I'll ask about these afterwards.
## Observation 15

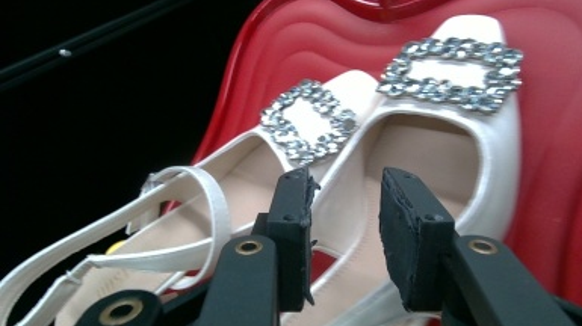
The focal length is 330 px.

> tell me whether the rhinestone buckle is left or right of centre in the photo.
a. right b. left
a
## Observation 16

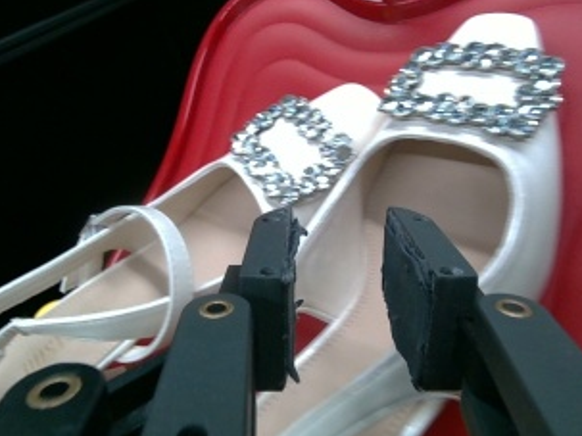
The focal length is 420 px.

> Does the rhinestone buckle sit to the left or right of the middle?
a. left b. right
b
